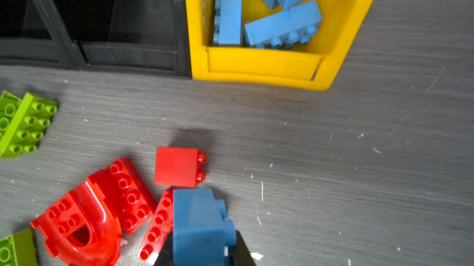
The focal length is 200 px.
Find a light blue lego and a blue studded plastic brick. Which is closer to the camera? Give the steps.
Light blue lego: at (203, 231), depth ≈ 7.7 cm
Blue studded plastic brick: at (288, 28), depth ≈ 17.6 cm
Compare the depths: 7.7 < 17.6
Closer: light blue lego
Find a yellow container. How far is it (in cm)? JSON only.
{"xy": [304, 67], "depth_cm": 16.4}
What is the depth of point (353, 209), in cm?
18.2
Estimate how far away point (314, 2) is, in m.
0.17
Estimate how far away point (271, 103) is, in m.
0.20
